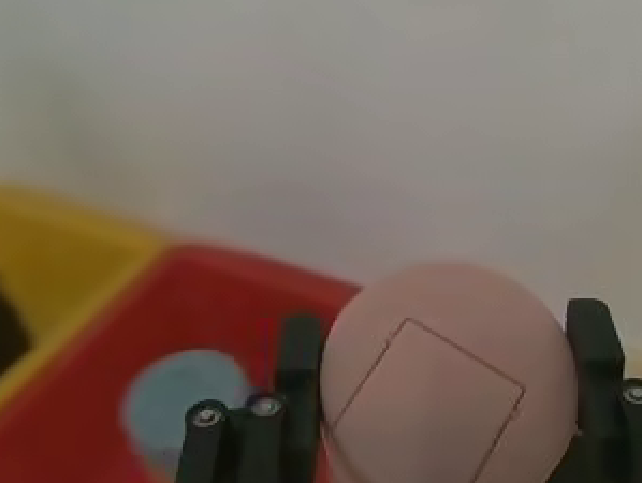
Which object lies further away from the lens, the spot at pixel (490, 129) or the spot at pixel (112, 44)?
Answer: spot at pixel (112, 44)
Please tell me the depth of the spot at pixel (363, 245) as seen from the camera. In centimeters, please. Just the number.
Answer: 41.1
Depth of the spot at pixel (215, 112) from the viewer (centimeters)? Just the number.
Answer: 40.6
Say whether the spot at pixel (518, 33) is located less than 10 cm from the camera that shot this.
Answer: no
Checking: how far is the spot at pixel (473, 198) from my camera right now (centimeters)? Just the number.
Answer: 35.5
